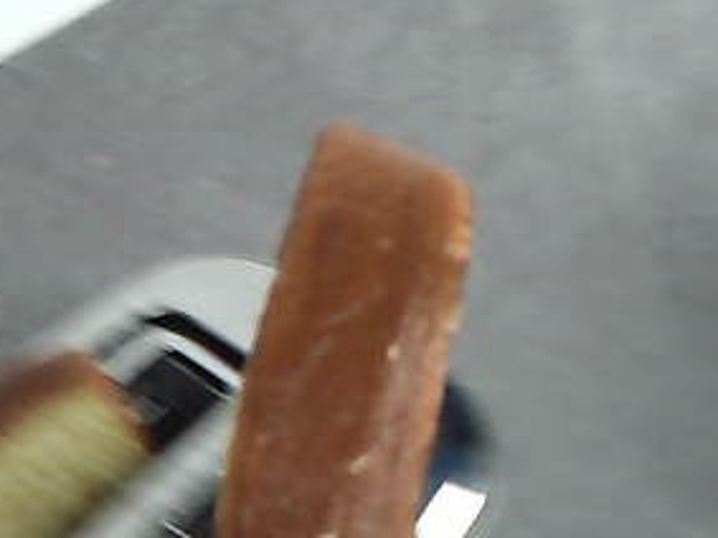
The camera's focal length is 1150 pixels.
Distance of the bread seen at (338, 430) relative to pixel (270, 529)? That's roughly 0.008 metres.
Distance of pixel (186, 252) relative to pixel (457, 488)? That's roughly 0.353 metres.
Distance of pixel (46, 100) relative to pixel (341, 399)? That's roughly 0.732 metres.
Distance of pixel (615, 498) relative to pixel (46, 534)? That's roughly 0.331 metres.
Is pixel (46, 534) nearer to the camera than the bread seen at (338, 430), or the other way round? The bread seen at (338, 430), I think.
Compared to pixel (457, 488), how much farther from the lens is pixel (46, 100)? Something like 0.409 metres.
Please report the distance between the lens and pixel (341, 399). Depth: 0.081 metres.
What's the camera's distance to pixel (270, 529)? 0.080 metres from the camera.
